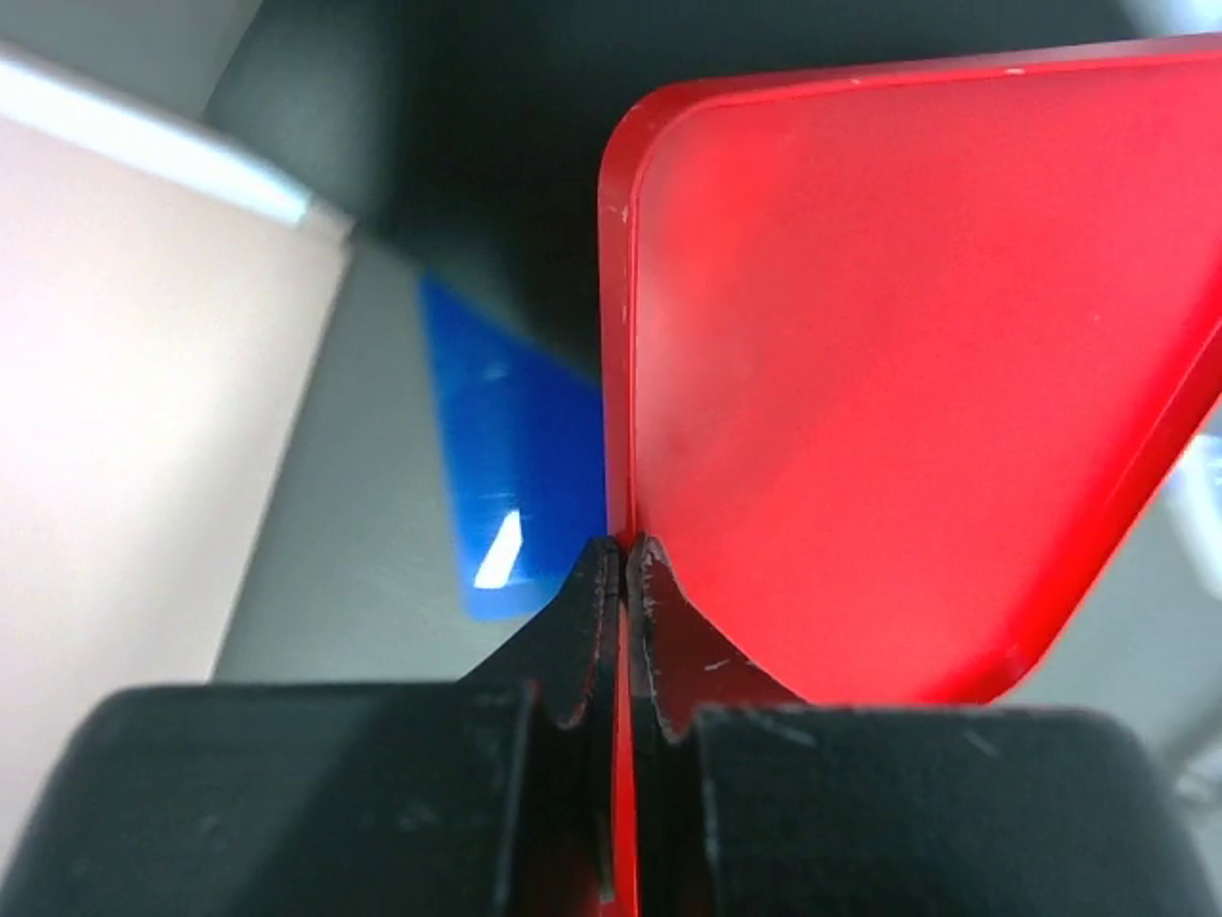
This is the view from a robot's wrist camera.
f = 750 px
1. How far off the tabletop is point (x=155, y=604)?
0 centimeters
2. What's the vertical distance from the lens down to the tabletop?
22 centimeters
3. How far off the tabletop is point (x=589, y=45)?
2 centimeters
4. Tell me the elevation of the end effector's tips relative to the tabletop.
10 centimeters
